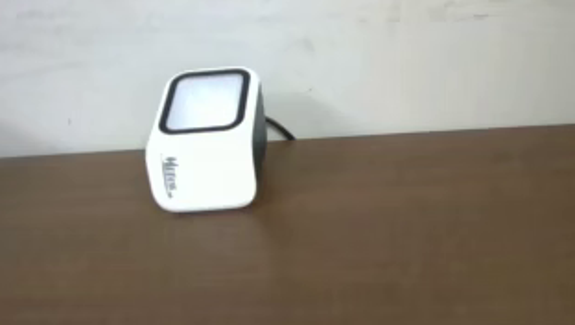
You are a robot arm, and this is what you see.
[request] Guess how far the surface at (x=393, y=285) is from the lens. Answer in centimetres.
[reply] 39.4
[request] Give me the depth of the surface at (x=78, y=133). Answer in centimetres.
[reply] 68.8
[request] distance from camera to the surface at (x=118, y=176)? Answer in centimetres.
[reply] 62.2
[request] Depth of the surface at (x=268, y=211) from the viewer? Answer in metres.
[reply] 0.511
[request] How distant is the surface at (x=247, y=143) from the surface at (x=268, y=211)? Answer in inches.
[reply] 2.4
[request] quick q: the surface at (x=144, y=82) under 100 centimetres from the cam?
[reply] yes
